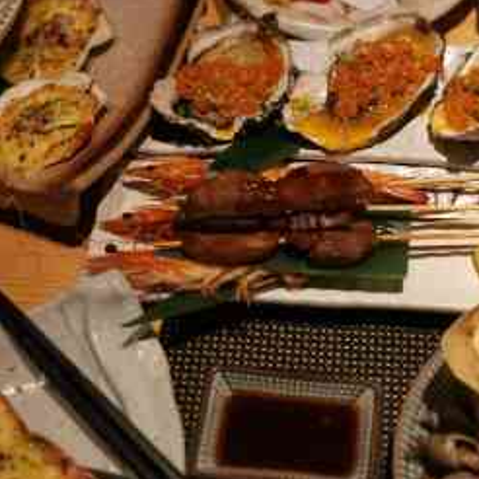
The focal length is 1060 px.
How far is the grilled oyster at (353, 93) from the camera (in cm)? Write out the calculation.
Edge pixels: (423, 19), (311, 144)
Actual size ≈ 10.3 cm
Size in pixels = √((423 − 311)² + (144 − 19)²) = 168 px
Depth = focal length × actual size ÷ size in pixels = 1060 × 10.3 ÷ 168 = 65.0 cm
